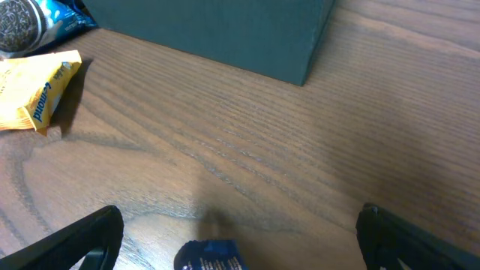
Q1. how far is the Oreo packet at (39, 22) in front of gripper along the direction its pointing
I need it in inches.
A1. It's 5.9 inches.

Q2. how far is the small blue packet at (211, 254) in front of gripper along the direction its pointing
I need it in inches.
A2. It's 0.5 inches.

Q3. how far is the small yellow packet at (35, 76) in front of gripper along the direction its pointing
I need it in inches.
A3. It's 4.1 inches.

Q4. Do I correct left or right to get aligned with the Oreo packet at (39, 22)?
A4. Left, that's it.

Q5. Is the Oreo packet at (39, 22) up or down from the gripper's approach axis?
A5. The gripper should go up.

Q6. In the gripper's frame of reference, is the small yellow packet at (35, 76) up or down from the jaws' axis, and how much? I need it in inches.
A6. Go 1.4 inches up.

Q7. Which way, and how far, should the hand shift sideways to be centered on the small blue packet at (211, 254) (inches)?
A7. My estimate is 0.5 inches to the left.

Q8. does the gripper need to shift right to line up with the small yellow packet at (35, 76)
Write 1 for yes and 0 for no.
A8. 0

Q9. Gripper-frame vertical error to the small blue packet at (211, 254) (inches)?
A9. Move the gripper 1.3 inches down.

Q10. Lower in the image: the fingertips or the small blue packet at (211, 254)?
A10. In the image, the small blue packet at (211, 254) appears lower than the fingertips.

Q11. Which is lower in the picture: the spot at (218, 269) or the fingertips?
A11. In the picture, the spot at (218, 269) appears lower than the fingertips.

